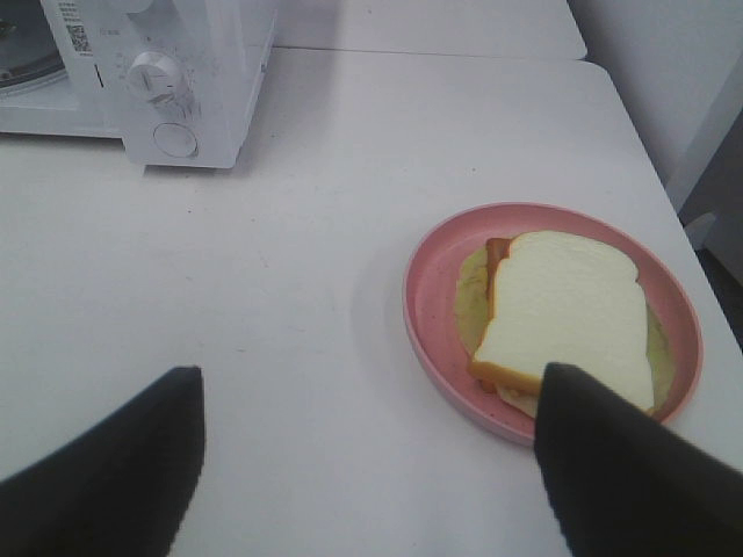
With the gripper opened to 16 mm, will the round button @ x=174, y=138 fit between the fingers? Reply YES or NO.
NO.
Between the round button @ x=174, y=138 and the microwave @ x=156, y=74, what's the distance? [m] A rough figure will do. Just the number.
0.07
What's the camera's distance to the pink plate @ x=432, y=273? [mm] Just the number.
452
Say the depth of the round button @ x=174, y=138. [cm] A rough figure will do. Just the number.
50
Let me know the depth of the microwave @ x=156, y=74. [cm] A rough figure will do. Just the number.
43
